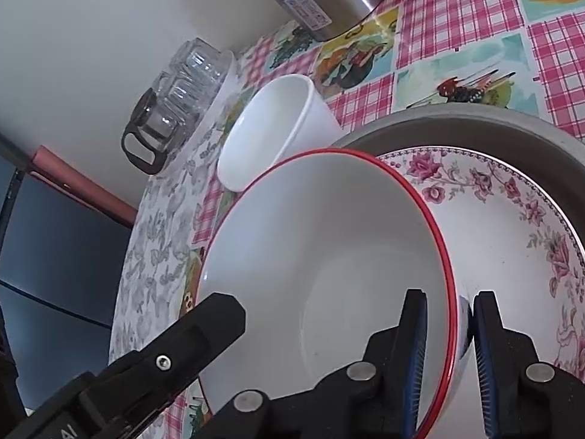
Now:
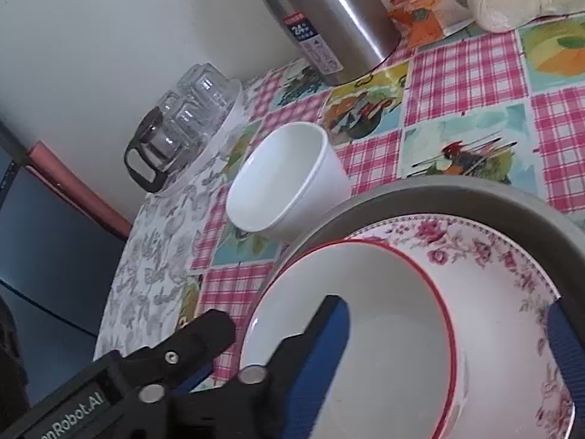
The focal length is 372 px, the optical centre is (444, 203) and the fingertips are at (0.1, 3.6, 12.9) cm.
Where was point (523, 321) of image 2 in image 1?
[532, 259]
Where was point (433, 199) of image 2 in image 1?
[426, 131]
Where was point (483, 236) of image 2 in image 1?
[482, 164]
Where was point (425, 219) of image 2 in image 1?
[417, 153]
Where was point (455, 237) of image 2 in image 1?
[450, 169]
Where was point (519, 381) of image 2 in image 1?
[531, 328]
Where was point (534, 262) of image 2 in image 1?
[540, 189]
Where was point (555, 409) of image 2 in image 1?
[574, 360]
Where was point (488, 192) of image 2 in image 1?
[486, 117]
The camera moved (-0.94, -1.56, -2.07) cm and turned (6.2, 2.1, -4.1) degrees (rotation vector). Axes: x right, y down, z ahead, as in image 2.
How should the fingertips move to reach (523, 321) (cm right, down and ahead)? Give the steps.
In image 1: (532, 259)
Lens distortion: too large to triangulate
Depth by eye: about 17.8 cm
Right of the camera: about 4.0 cm
Down from the camera: about 6.0 cm
From the fingertips = (right, down, depth) - fingertips = (4.0, 6.0, 17.8) - (0.1, 3.6, 12.9) = (3.9, 2.4, 4.9) cm
Is that point where the fingertips would close? no
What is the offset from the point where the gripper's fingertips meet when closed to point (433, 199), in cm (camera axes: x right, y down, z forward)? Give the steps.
In image 1: (426, 131)
Lens distortion: small
With the camera's turn undone = (426, 131) rotated by (-6.2, -2.1, 4.1) degrees = (416, 170)
Disparity in y = 170 - 199 = -29 px
Pixels from centre = 170 - 203 = -33 px
Depth = (focal length * move down - pixels from centre * move ahead) / disparity = (372 * (-1.56) - (-33) * (-2.07)) / (-29) = (-580.32 - 68.31) / (-29) = -648.63 / (-29) = 22.4 cm
Right of the camera = (x - centre x) * depth / focal length = (433 - 444) * 22.4 / 372 = -0.7 cm
Down from the camera = (y - centre y) * depth / focal length = (199 - 203) * 22.4 / 372 = -0.2 cm
From the fingertips = (right, down, depth) - fingertips = (-0.7, -0.2, 22.4) - (0.1, 3.6, 12.9) = (-0.8, -3.8, 9.5) cm
Is that point where the fingertips would close? no
